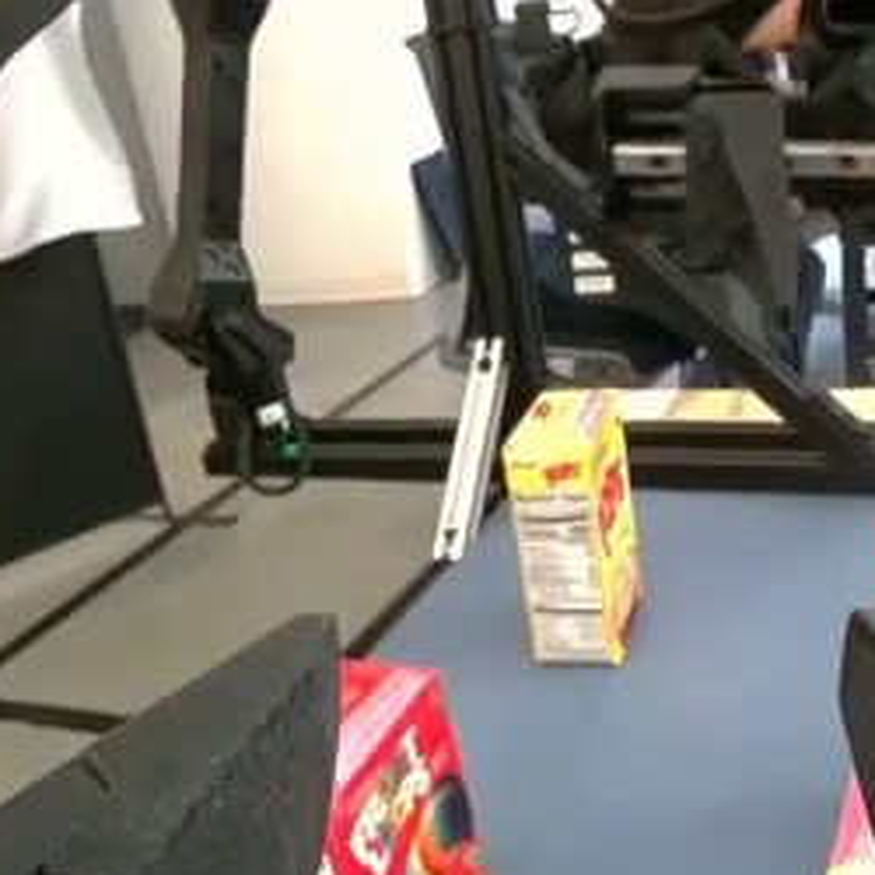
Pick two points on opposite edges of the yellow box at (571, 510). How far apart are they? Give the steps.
Actual size ≈ 13.7 cm
Endpoints: (554, 393), (595, 663)
Size in pixels = √((595 - 554)² + (663 - 393)²) = 273 px
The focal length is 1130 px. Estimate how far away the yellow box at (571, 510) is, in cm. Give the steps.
Distance from the camera = focal length × actual size / size in pixels = 1130 × 13.7 / 273 = 56.7 cm
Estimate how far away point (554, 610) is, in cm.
56.1
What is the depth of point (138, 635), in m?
2.517
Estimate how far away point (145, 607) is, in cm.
264.1
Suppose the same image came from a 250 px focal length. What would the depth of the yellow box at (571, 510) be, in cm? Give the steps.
Distance from the camera = focal length × actual size / size in pixels = 250 × 13.7 / 273 = 12.5 cm
